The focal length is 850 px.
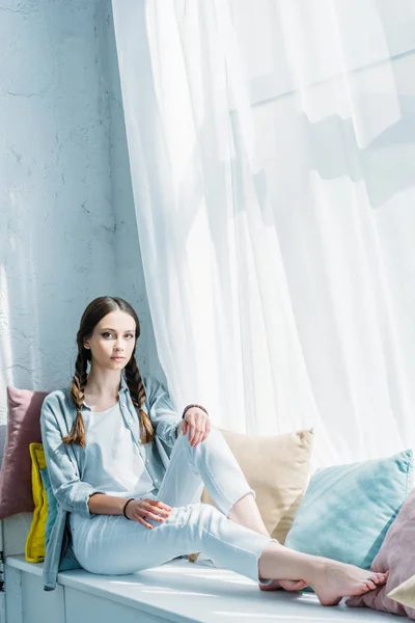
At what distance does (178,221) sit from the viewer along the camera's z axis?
3053 mm

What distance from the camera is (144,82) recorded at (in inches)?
125

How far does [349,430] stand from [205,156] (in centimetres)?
109

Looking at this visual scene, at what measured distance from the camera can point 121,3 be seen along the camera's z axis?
3262mm

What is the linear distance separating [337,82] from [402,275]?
23.0 inches

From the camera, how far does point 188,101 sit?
3086 millimetres

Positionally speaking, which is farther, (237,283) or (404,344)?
(237,283)

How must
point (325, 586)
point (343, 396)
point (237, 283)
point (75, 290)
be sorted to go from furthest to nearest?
point (75, 290) > point (237, 283) > point (343, 396) > point (325, 586)

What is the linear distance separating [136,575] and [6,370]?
1084 mm

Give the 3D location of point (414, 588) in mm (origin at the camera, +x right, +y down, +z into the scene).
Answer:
(418, 558, 1710)

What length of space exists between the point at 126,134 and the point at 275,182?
40.5 inches

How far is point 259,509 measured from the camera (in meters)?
2.47

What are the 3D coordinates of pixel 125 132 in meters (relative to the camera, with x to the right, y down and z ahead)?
(-0.34, -0.73, 3.48)

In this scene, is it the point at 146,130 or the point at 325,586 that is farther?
the point at 146,130

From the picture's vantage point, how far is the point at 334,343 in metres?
2.44

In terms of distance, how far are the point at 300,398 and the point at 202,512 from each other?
19.0 inches

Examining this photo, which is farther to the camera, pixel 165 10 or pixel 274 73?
pixel 165 10

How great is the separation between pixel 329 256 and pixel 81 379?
95cm

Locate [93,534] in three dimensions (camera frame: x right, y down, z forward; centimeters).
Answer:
(-33, 65, 248)

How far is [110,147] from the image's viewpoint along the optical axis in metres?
3.55

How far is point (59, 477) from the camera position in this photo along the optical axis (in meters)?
2.62

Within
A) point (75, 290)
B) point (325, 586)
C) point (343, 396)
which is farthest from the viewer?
point (75, 290)

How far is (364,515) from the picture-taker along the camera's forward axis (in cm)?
210
